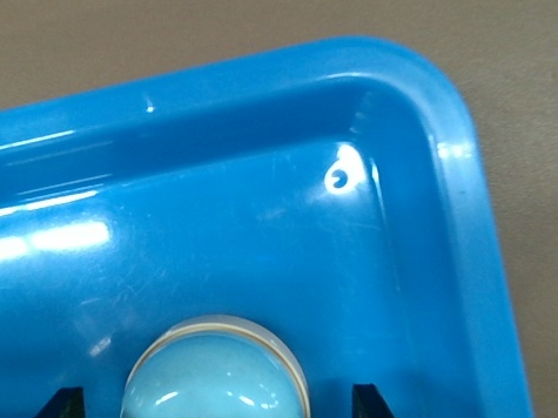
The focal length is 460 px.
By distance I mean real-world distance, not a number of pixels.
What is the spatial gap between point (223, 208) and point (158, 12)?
0.08m

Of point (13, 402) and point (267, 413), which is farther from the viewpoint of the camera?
point (13, 402)

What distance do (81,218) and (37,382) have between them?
6.3cm

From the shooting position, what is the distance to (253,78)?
131 millimetres

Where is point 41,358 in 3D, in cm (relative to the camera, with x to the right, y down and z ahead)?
(-8.7, 5.5, 15.9)

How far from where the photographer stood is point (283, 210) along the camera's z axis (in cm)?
16.1

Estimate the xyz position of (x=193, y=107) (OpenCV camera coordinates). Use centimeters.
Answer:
(-2.5, -2.9, 13.1)

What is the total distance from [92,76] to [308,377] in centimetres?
13.5

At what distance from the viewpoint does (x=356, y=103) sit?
14.1 centimetres

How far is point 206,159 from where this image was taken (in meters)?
0.16

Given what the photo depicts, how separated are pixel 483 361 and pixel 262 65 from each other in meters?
0.10

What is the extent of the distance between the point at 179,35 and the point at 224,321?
0.342 ft

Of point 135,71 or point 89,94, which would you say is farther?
point 135,71

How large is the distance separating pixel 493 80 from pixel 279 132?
79mm

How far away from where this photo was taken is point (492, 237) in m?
0.13

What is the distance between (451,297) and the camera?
135 millimetres

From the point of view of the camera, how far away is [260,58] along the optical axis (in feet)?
0.43

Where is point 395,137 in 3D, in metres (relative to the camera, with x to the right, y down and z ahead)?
(0.036, -0.022, 0.145)

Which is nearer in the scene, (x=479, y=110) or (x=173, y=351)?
(x=173, y=351)

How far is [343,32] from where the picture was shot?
16.6 cm

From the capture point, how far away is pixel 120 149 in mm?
142
